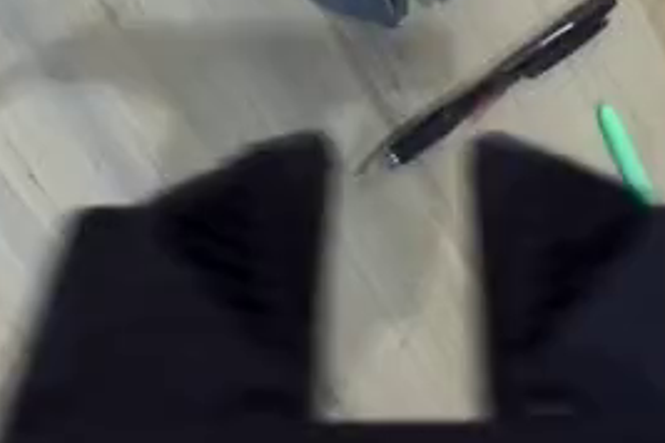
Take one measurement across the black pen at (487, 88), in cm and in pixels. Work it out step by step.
Actual span ~ 13.3 cm
Endpoints: (379, 163), (615, 1)
Span in pixels = sqrt((615 - 379)**2 + (163 - 1)**2) = 286 px
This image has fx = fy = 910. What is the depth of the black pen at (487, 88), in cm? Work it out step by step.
Distance = focal length * actual span / span in pixels = 910 * 13.3 / 286 = 42.3 cm
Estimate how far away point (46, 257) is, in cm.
38.3
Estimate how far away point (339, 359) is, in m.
0.42
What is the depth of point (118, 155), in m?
0.39
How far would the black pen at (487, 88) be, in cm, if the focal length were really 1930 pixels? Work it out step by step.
Distance = focal length * actual span / span in pixels = 1930 * 13.3 / 286 = 89.8 cm
